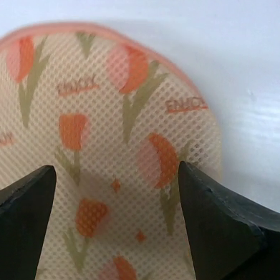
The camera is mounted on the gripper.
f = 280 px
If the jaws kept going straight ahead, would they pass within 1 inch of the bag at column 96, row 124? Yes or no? yes
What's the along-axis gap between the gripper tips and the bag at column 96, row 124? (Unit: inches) 1.0
